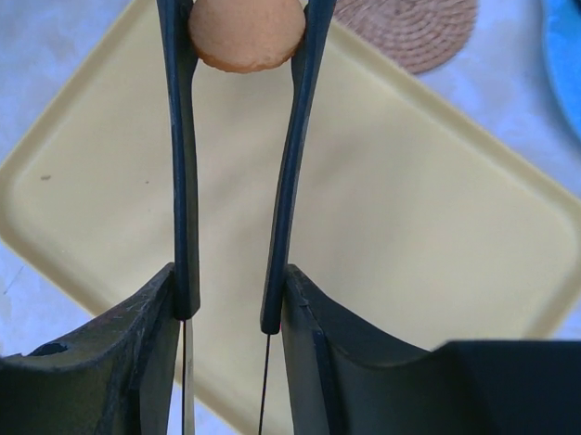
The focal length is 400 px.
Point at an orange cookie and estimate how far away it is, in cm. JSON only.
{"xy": [245, 21], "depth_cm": 11.4}
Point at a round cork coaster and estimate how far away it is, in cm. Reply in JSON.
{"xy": [415, 22], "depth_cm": 24.8}
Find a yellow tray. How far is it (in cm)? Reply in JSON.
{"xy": [445, 240], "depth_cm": 23.8}
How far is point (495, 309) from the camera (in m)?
0.234
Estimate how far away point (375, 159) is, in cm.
24.1
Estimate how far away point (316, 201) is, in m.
0.241
